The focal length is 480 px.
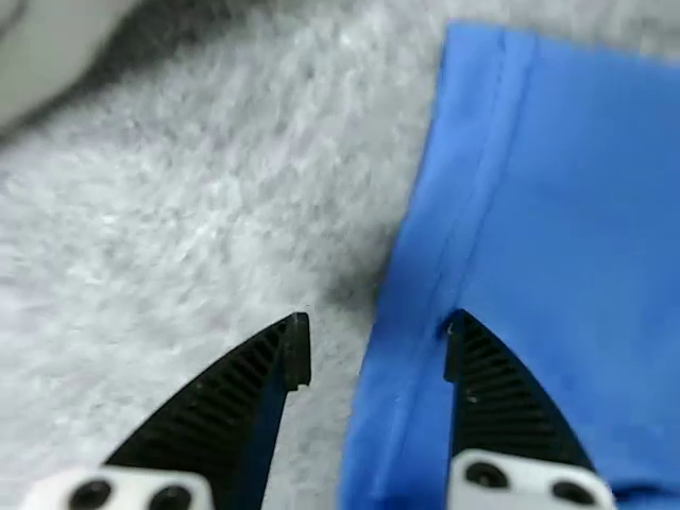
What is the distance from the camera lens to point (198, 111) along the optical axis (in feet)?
0.367

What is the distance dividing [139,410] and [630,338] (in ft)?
0.477

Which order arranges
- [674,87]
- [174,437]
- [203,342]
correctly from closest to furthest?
[174,437] → [674,87] → [203,342]

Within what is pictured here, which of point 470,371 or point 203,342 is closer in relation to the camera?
point 470,371

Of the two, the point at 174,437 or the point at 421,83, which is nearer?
the point at 174,437

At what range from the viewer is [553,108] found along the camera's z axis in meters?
0.109

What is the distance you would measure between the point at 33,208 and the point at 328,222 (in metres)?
0.075

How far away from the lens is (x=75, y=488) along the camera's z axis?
71mm

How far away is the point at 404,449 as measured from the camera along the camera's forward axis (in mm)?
149

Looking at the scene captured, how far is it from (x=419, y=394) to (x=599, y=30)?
102mm

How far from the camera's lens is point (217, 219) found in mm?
125

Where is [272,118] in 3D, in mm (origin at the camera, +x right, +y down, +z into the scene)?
(-13, -30, 113)

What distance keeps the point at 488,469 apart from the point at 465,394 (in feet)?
0.071

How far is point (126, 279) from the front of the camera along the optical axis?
13.3 centimetres

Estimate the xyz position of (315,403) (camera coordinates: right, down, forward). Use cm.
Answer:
(-0.4, 4.9, 15.4)

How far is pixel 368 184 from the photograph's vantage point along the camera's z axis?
12.1 centimetres

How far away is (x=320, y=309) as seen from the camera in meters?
0.138
